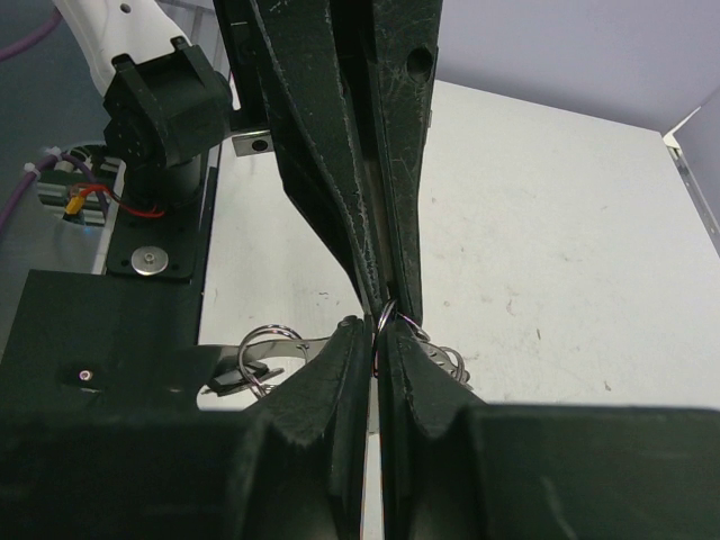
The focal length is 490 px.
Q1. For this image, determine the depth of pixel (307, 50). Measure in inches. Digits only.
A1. 5.1

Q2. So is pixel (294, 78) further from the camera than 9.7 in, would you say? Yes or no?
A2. no

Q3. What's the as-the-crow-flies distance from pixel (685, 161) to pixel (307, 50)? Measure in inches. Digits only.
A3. 35.2

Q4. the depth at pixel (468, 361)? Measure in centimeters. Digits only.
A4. 48.0

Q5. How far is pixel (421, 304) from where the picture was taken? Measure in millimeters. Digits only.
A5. 152

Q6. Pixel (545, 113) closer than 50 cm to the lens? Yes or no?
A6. no

